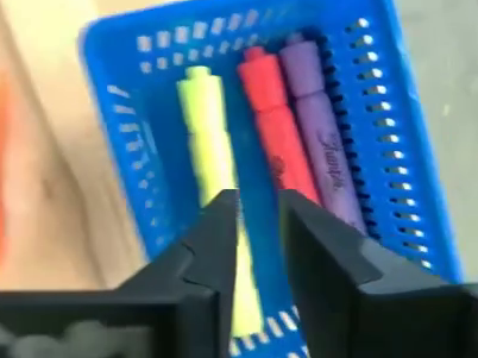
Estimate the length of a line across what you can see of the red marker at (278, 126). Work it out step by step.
True size ≈ 1.8 cm
Edge pixels: (259, 132), (295, 121)
Size in pixels = √((295 − 259)² + (132 − 121)²) = 38 px
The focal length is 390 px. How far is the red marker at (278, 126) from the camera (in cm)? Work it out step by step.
Distance = focal length × true size ÷ size in pixels = 390 × 1.8 ÷ 38 = 18.5 cm
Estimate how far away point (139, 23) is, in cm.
12.8
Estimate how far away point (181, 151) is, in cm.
18.2
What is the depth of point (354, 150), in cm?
18.5
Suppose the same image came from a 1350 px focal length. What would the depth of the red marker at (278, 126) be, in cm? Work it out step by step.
Distance = focal length × true size ÷ size in pixels = 1350 × 1.8 ÷ 38 = 63.9 cm
